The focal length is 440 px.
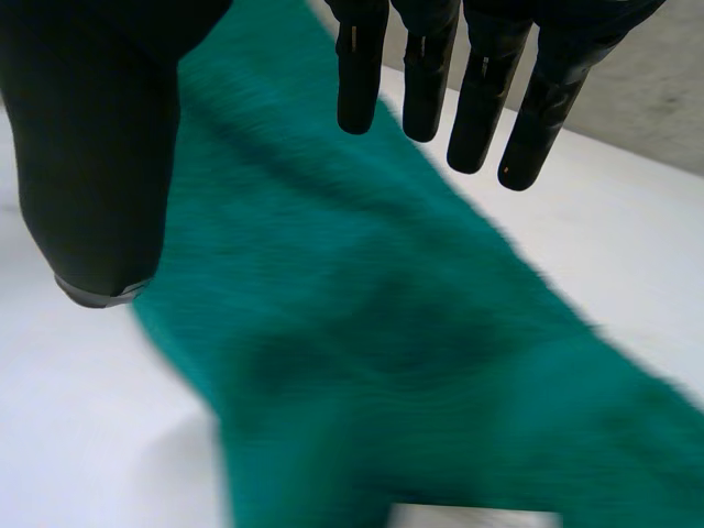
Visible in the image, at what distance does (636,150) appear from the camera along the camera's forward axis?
0.62 m

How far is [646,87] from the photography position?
0.58m

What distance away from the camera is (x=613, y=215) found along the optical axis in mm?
396

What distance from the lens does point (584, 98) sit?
0.63 metres

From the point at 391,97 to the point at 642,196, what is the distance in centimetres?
33.9

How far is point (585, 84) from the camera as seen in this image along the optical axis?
627 mm

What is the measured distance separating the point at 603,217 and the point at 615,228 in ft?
0.06

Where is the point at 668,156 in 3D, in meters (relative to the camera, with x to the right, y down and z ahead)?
(0.446, -0.145, 0.598)

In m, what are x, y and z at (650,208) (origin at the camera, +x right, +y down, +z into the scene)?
(0.303, -0.052, 0.430)

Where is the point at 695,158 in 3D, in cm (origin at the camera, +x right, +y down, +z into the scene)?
(47.1, -13.7, 58.1)

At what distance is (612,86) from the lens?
0.61 m

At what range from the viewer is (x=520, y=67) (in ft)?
2.21

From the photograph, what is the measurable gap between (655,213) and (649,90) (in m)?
0.27

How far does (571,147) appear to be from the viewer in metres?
0.57

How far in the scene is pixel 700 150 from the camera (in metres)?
0.57
